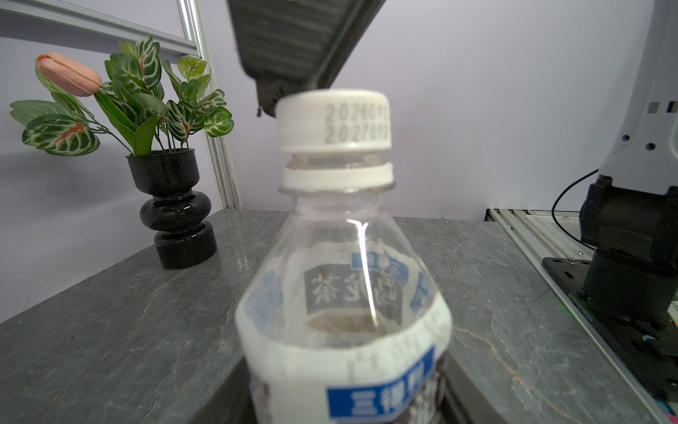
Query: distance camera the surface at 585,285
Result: 27.9 cm
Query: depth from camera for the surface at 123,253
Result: 47.7 cm
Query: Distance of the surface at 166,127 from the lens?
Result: 34.4 cm
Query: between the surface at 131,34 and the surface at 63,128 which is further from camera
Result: the surface at 131,34
